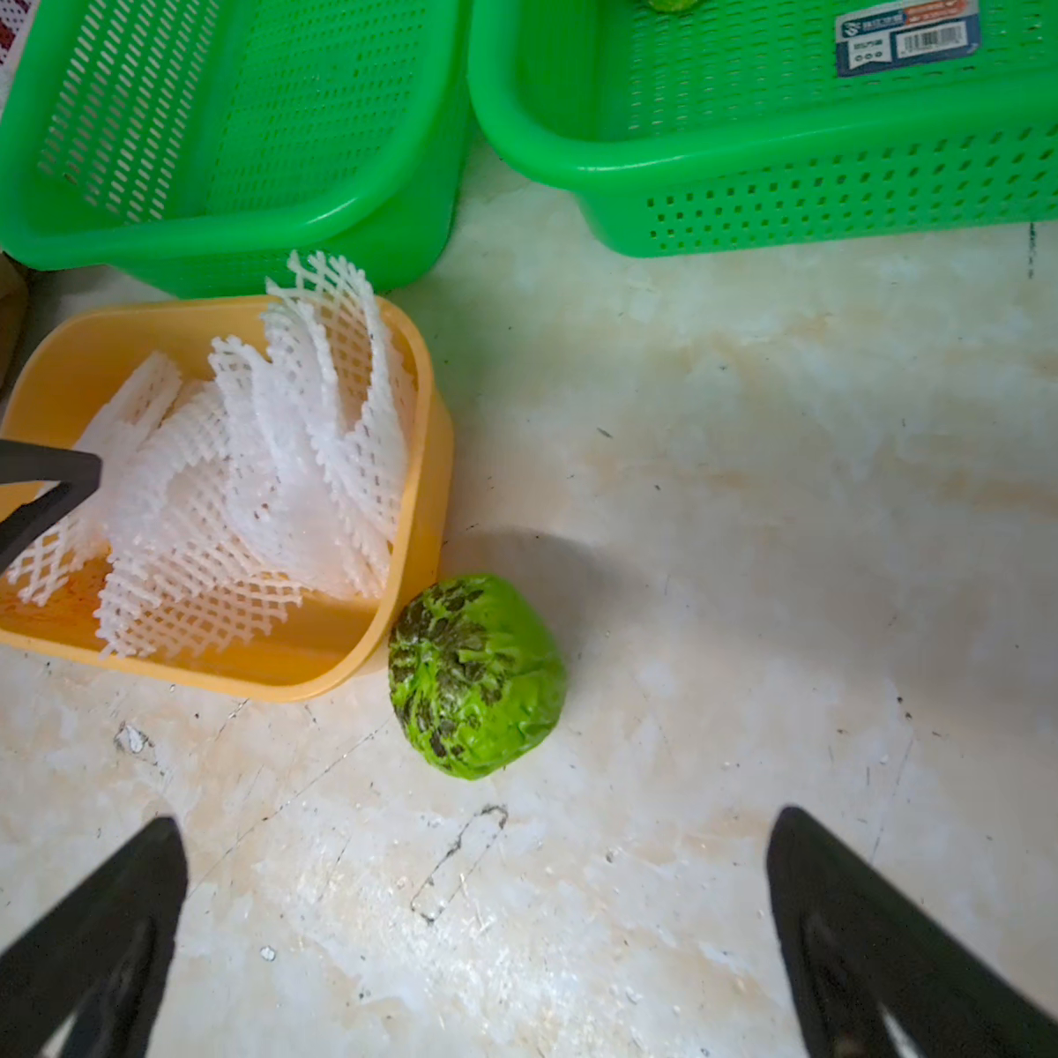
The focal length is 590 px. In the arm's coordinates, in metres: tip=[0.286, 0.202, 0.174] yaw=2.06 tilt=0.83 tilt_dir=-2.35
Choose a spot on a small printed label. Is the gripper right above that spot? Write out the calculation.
Small printed label: pixel (949, 38)
Spot straight below the gripper: (588, 782)
Gap right in the picture ≈ 0.177 m
Gap up in the picture ≈ 0.294 m
Picture right, in the arm's axes = (cos(yaw), sin(yaw)) = (cos(2.06), sin(2.06)) = (-0.470, 0.883)
Picture up, in the arm's axes = (-sin(yaw), cos(yaw)) = (-0.883, -0.470)
Move = gap right × picture right + gap up × picture up = 0.177 × (-0.470, 0.883) + 0.294 × (-0.883, -0.470) = (-0.343, 0.018) m
Goal = tip + move = (0.286, 0.202) + (-0.343, 0.018) = (-0.057, 0.220) m
Length of the move = √((-0.343)² + 0.018²) = 0.343 m
Lined up (within 0.02 m)? 0.343 ≥ 0.02, so no
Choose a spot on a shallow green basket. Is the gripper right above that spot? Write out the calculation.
Shallow green basket: pixel (708, 137)
Spot straight below the gripper: (588, 782)
Gap right in the picture ≈ 0.060 m
Gap up in the picture ≈ 0.187 m
Picture right, in the arm's axes = (cos(yaw), sin(yaw)) = (cos(2.06), sin(2.06)) = (-0.470, 0.883)
Picture up, in the arm's axes = (-sin(yaw), cos(yaw)) = (-0.883, -0.470)
Move = gap right × picture right + gap up × picture up = 0.060 × (-0.470, 0.883) + 0.187 × (-0.883, -0.470) = (-0.193, -0.035) m
Goal = tip + move = (0.286, 0.202) + (-0.193, -0.035) = (0.093, 0.167) m
Length of the move = √((-0.193)² + (-0.035)²) = 0.196 m
Lined up (within 0.02 m)? 0.196 ≥ 0.02, so no
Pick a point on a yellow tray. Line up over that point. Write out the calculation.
Yellow tray: pixel (55, 409)
Spot straight below the gripper: (588, 782)
Gap right in the picture ≈ -0.280 m
Gap up in the picture ≈ 0.175 m
Picture right, in the arm's axes = (cos(yaw), sin(yaw)) = (cos(2.06), sin(2.06)) = (-0.470, 0.883)
Picture up, in the arm's axes = (-sin(yaw), cos(yaw)) = (-0.883, -0.470)
Move = gap right × picture right + gap up × picture up = -0.280 × (-0.470, 0.883) + 0.175 × (-0.883, -0.470) = (-0.023, -0.329) m
Goal = tip + move = (0.286, 0.202) + (-0.023, -0.329) = (0.263, -0.127) m
Length of the move = √((-0.023)² + (-0.329)²) = 0.330 m
Lined up already (within 0.02 m)? 0.330 ≥ 0.02, so no
